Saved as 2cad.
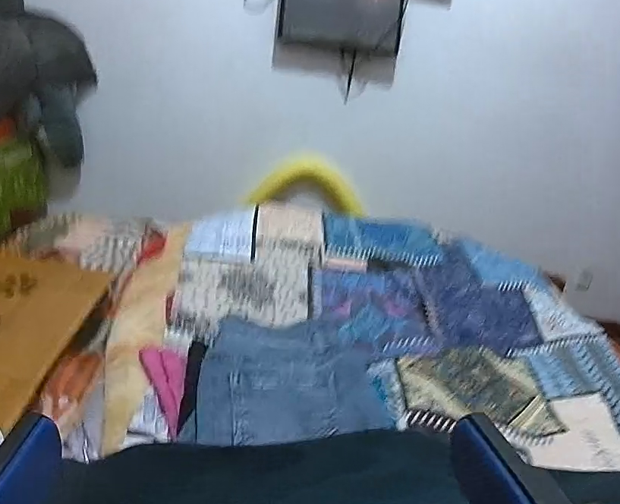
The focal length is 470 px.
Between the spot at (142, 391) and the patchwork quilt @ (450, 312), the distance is 20.5 in.
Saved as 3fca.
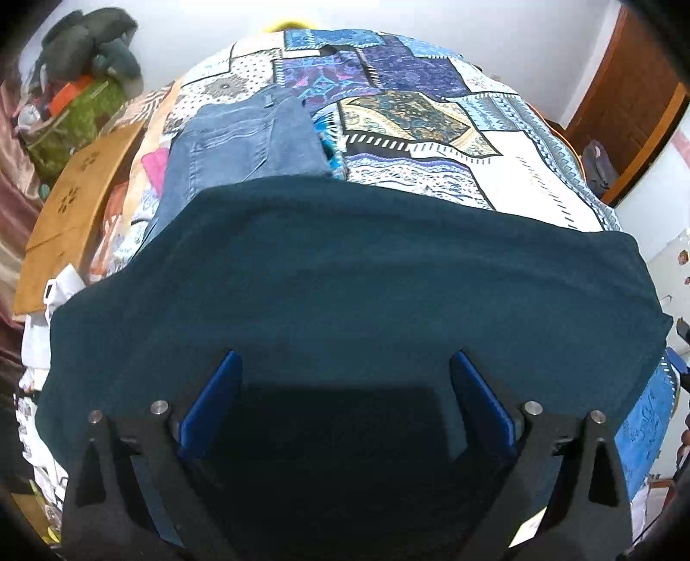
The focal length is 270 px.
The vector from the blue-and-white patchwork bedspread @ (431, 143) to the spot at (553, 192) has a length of 7.1 in.
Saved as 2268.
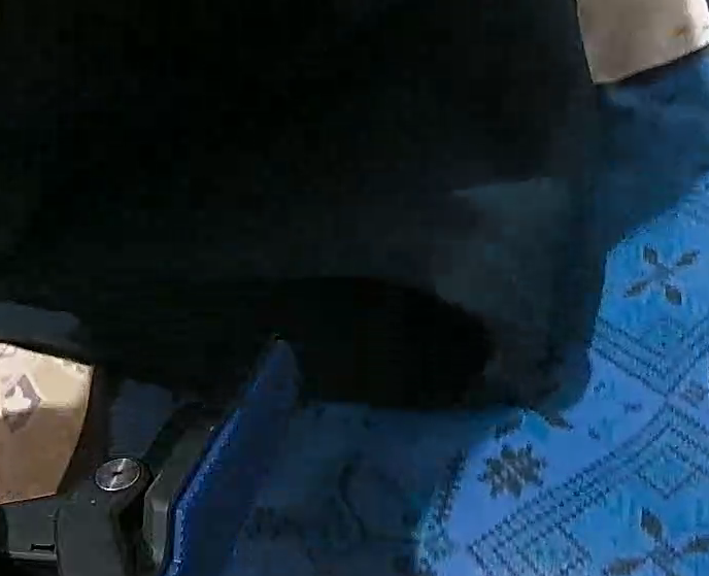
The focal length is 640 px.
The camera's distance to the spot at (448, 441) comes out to 5.4 in.
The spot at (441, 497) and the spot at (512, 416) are 1.0 in apart.
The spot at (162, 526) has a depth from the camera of 3.0 in.
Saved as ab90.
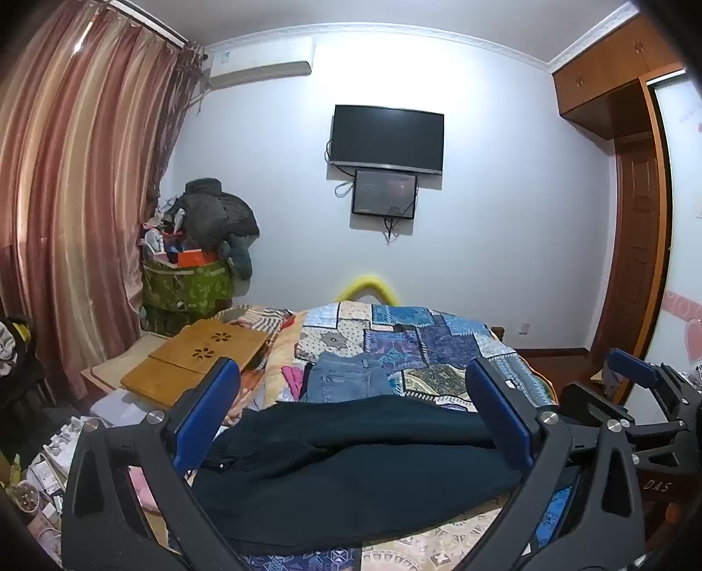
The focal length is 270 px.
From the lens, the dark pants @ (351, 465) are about 12.5 in away.
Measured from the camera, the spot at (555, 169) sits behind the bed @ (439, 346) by 24.2 in.
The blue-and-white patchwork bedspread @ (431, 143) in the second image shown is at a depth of 11.7 in.
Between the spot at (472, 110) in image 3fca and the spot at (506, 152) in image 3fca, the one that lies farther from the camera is the spot at (472, 110) in image 3fca.
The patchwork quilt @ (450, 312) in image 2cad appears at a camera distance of 30.8 in.
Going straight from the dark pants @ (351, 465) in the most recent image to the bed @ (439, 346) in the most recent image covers 25.7 in.
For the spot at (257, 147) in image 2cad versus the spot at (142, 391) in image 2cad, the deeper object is the spot at (257, 147) in image 2cad.
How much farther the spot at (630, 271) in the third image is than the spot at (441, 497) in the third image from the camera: 0.8 in.
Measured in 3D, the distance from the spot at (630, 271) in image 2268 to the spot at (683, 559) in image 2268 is 3.1 in.
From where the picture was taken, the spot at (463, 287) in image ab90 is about 69.8 in away.
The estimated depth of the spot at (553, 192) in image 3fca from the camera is 10.2 in.
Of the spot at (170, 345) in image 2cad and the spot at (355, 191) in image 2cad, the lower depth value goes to the spot at (170, 345) in image 2cad.
